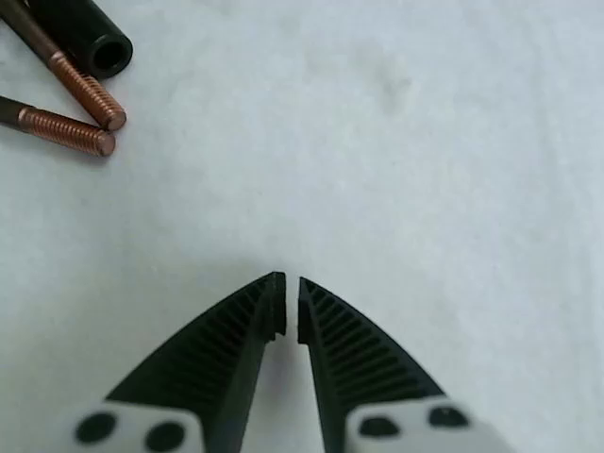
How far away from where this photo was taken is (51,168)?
172 mm

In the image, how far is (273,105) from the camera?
0.598ft

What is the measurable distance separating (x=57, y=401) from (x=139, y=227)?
6.9 centimetres

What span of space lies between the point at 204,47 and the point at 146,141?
0.160ft

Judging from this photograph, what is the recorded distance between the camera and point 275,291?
0.426ft

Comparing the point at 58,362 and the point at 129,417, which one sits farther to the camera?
the point at 58,362

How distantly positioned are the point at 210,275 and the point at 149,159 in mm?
54

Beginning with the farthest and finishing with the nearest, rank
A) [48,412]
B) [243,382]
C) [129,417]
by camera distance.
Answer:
[48,412], [243,382], [129,417]

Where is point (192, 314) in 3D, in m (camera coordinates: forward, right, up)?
(0.162, -0.044, -0.033)

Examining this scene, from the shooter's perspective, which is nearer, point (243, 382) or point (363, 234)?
point (243, 382)

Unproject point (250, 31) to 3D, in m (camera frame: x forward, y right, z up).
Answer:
(0.189, -0.026, 0.086)

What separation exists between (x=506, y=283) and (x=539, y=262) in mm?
18

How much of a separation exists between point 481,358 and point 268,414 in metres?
0.082

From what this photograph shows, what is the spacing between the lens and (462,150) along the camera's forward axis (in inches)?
7.29

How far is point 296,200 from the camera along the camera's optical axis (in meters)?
0.173

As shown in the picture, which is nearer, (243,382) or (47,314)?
(243,382)

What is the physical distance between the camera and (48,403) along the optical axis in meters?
0.155

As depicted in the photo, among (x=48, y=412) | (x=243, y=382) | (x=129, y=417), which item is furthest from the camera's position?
(x=48, y=412)

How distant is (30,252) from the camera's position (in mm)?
165

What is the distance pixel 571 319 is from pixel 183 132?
173 millimetres

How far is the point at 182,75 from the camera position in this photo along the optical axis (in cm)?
18.2

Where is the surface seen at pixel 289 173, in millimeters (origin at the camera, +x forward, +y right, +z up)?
(175, -8, 22)

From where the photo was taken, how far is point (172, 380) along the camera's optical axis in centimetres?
8.7
